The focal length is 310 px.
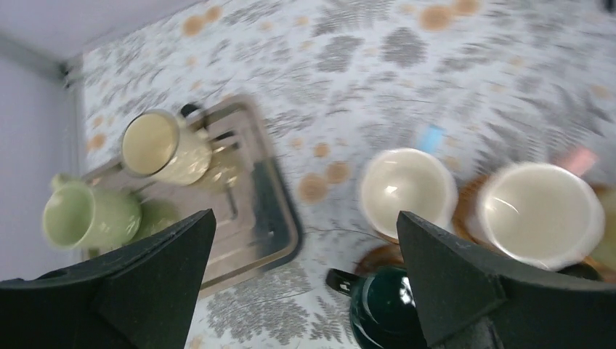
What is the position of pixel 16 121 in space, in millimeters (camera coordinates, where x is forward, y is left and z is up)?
(525, 498, 96)

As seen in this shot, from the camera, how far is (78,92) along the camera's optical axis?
57.6 centimetres

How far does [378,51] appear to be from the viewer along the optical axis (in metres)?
0.44

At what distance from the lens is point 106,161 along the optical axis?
52.2 centimetres

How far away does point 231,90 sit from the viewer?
48.6cm

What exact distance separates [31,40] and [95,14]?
0.13 metres

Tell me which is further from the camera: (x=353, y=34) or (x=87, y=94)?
(x=87, y=94)

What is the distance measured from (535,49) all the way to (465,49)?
0.08 m

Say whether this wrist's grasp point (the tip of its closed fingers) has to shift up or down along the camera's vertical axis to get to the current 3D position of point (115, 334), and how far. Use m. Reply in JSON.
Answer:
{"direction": "down", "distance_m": 0.019}

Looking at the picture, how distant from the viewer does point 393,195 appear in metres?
0.29

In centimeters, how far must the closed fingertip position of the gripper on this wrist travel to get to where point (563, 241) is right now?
23.1

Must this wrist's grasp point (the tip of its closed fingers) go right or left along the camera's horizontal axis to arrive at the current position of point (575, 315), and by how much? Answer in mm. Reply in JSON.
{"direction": "right", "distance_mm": 46}

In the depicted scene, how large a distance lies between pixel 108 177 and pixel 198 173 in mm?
182

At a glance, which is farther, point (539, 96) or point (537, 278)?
point (539, 96)

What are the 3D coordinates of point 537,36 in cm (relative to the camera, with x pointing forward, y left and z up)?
(38.9, -28.6, 17.8)

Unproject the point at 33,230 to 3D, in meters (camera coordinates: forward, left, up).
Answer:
(0.506, 0.452, -0.087)

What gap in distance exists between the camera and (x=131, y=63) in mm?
548

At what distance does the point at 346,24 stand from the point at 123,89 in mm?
397

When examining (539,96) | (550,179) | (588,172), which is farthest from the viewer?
(539,96)

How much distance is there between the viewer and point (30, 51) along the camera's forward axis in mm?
560

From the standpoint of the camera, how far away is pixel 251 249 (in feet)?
1.41

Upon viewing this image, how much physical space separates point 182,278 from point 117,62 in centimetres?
59.1

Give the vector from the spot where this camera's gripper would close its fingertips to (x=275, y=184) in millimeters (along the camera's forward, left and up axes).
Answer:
(288, 45, 10)

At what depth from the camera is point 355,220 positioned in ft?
1.32

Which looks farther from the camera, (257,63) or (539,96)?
(257,63)

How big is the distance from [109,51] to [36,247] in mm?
360

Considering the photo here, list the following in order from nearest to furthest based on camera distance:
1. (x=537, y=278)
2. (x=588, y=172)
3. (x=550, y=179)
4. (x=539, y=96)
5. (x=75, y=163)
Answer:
(x=537, y=278) < (x=550, y=179) < (x=588, y=172) < (x=539, y=96) < (x=75, y=163)
